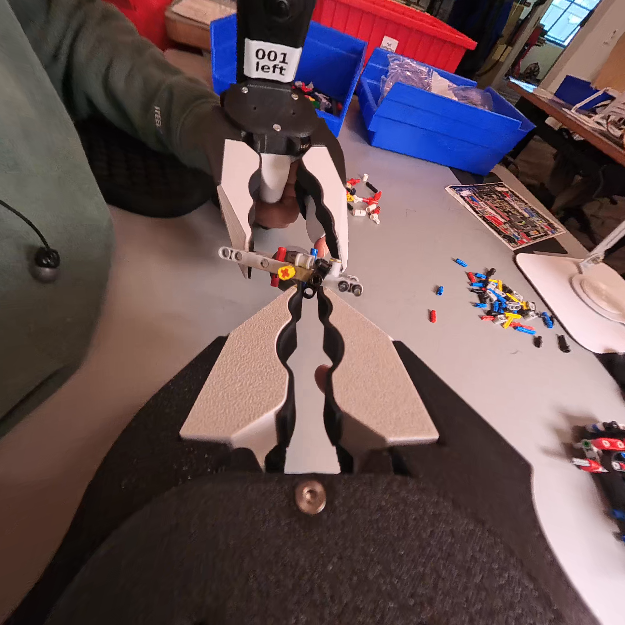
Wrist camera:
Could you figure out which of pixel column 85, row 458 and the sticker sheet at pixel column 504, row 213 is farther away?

The sticker sheet at pixel column 504, row 213.

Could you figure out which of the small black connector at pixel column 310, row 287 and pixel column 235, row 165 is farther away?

Pixel column 235, row 165.

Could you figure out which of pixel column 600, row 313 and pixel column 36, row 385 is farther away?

Pixel column 600, row 313.

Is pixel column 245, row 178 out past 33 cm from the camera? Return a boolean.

False

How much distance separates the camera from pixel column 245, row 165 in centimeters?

18.4 cm.

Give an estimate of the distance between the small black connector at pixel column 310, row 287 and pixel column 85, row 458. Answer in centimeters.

16.6 cm.

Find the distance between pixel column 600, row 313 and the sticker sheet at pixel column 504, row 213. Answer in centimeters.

22.3 cm.

